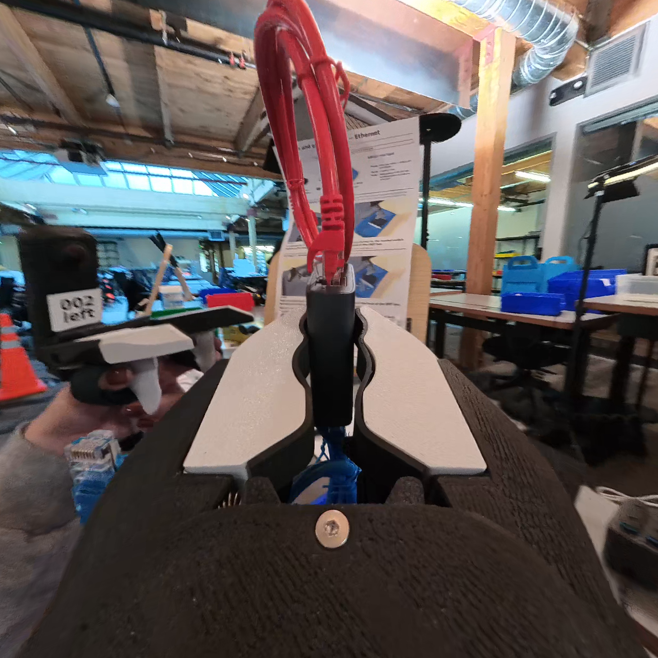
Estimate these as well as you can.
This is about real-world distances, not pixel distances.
Measured point to point, point (275, 470) and point (124, 35) are 391.1 cm apart.
Point (24, 640) lies at roughly 24.3 cm from the camera.
From the lens, point (653, 654) is about 24.6 cm away.
From the look of it, point (275, 470) is 6.9 cm from the camera.
When point (90, 120) and point (408, 475) are compared by distance to the camera, the closer is point (408, 475).
The distance between the lens and point (75, 315) is 24.3 cm.
In this image, the depth of point (124, 35) is roughly 250.7 cm.
Between point (75, 315) and point (408, 475), the distance is 29.1 cm.
